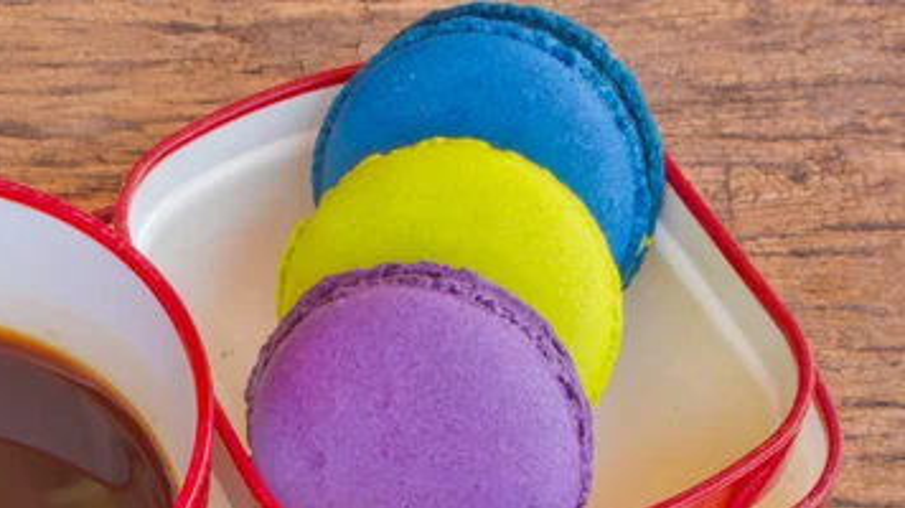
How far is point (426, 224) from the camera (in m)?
0.505
